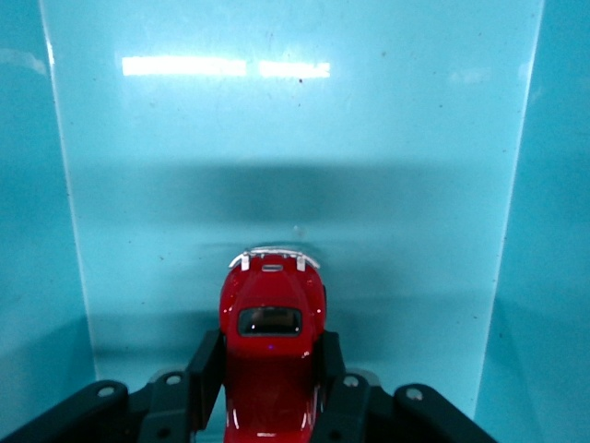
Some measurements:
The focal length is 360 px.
How long would a straight line from the spot at pixel x=75, y=201 to the spot at pixel x=545, y=256 be? (in inches) Number only. Answer: 8.7
Where in the image can you see the red beetle toy? Write "N/A" for anything that's not in the picture. Answer: x=271, y=309
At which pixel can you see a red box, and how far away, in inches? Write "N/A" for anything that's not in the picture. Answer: N/A
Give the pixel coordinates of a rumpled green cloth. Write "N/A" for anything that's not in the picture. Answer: N/A
